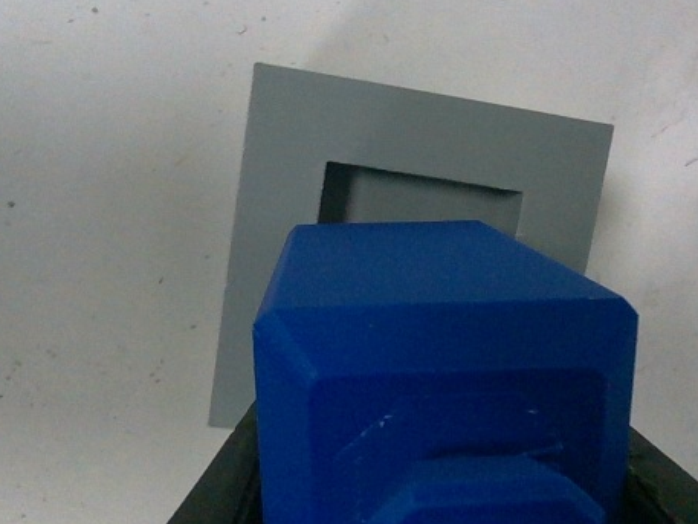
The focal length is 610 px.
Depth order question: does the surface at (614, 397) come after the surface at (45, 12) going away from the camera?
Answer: No
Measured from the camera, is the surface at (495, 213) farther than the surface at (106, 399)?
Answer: No
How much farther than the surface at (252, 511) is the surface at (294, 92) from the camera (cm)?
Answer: 7.2 cm
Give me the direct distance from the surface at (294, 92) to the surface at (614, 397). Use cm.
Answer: 10.4 cm
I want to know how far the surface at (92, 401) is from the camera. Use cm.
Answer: 22.7 cm
